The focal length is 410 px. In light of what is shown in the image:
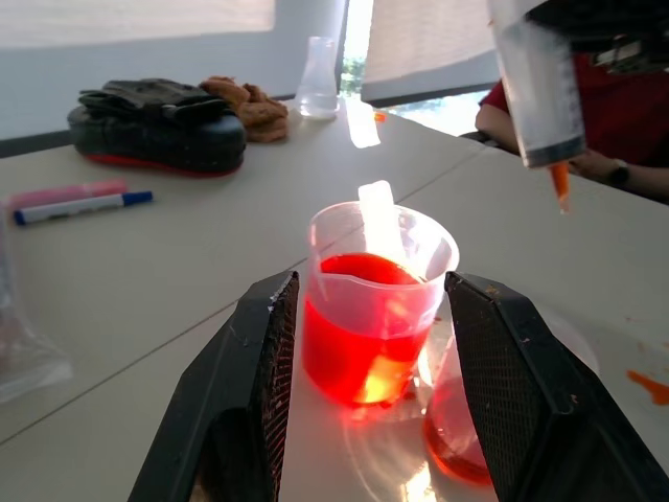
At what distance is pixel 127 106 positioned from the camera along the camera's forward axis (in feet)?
1.643

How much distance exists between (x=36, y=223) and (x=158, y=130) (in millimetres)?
167

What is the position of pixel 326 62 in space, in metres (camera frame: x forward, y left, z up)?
(0.750, 0.015, 0.345)

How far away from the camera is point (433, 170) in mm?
644

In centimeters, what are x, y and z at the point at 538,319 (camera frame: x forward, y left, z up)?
(7.3, -3.6, -1.2)

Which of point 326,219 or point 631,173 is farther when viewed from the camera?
point 631,173

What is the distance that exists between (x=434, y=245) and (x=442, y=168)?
1.360 ft

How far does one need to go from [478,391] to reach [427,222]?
20.8 cm

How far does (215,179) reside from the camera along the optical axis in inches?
20.76

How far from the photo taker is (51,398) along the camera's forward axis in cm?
25.4

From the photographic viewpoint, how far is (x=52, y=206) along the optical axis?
40.3 cm

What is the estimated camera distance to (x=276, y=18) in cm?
96.5

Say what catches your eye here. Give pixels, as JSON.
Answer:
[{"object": "clear flask", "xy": [319, 80]}]

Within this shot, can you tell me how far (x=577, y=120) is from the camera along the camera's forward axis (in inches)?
9.48

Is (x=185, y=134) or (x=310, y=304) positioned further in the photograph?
(x=185, y=134)

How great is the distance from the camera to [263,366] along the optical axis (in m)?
0.066

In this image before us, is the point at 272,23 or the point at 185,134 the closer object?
the point at 185,134

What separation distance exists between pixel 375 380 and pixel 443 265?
8.6 cm
